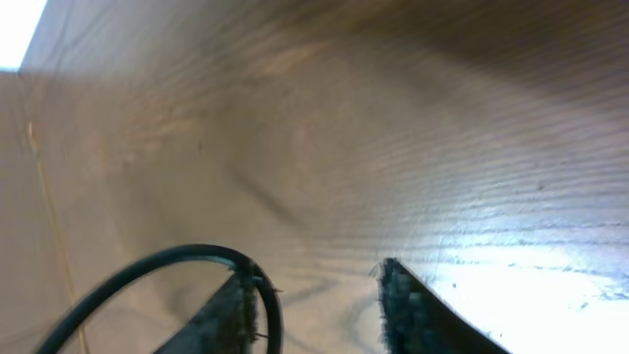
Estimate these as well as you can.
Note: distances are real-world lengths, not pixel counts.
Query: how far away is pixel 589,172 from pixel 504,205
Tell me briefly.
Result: 4.1 cm or so.
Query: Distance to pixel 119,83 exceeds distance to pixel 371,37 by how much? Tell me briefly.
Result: Depth difference is 23.1 cm.
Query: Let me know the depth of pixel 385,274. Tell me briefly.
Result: Estimated at 23.4 cm.
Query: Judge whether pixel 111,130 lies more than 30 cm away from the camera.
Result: Yes
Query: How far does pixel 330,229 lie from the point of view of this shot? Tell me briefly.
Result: Maybe 25.7 cm.
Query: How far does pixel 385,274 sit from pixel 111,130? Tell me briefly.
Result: Roughly 45.8 cm in a straight line.
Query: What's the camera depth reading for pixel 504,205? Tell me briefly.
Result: 17.9 cm, roughly.
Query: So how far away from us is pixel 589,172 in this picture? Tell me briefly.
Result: Approximately 15.4 cm.
